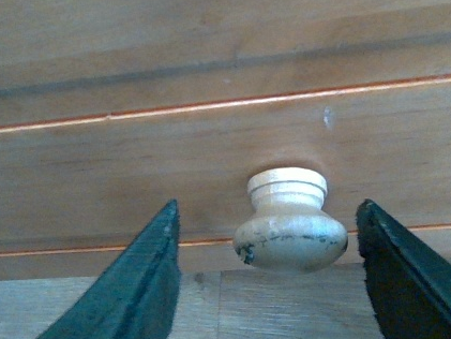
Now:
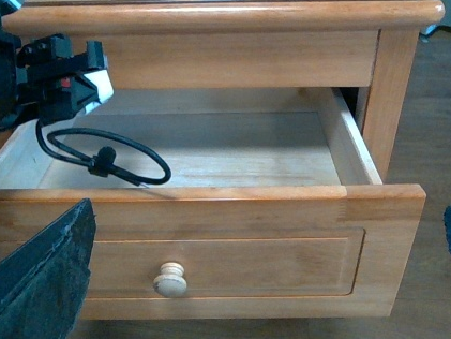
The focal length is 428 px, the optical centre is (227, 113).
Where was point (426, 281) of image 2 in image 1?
out of view
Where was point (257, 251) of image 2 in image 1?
out of view
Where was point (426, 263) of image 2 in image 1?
out of view
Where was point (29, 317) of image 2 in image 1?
on the gripper
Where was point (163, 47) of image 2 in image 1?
out of view
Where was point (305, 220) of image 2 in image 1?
out of view
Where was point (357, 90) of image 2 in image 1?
out of view
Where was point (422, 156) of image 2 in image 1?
out of view
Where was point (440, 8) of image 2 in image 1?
out of view
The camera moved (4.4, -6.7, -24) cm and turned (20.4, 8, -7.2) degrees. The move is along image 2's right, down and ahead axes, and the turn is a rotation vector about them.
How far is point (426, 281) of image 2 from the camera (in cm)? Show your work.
Match in image 1: out of view, so can't triangulate
Depth ≈ 70.5 cm
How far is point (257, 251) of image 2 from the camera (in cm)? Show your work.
Match in image 1: out of view, so can't triangulate
Depth ≈ 32.3 cm
